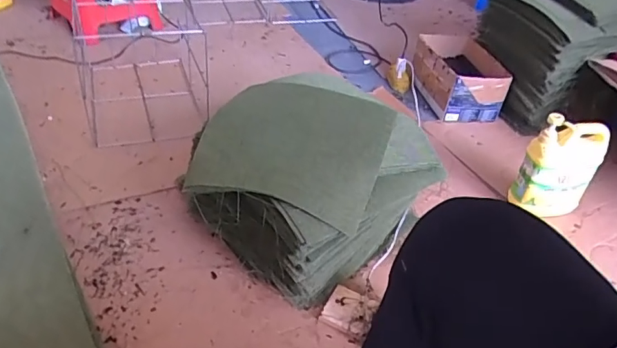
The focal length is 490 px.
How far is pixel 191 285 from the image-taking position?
865 millimetres

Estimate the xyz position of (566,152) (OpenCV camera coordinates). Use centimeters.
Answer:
(51.6, -4.4, 97.7)

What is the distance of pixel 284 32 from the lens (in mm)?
1655

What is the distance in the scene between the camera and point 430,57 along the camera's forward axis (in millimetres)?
1401

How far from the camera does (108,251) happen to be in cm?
90.7

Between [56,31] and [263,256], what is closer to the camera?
[263,256]

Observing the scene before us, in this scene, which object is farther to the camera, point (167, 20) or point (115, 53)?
point (167, 20)

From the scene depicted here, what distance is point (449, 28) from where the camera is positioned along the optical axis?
190.4cm

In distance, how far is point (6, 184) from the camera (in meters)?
0.942

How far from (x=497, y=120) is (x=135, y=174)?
3.185 feet

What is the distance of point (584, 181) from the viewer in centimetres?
101.4

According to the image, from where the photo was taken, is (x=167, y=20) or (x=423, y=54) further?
(x=167, y=20)

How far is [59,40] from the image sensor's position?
1.522m

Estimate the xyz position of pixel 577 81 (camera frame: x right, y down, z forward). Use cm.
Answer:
(68.7, -23.7, 124.9)

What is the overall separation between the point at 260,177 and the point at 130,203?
0.393 metres

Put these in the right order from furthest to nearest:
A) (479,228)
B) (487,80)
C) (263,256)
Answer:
(487,80) → (263,256) → (479,228)

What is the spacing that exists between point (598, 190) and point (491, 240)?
943 mm

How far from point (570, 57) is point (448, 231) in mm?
1038

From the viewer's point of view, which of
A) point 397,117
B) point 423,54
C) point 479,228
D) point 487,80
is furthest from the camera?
point 423,54

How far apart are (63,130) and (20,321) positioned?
0.587 metres

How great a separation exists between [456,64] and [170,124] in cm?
88.5

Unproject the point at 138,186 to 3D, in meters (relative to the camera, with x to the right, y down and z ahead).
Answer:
(-0.364, 0.026, 1.045)

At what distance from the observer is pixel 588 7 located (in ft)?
3.947
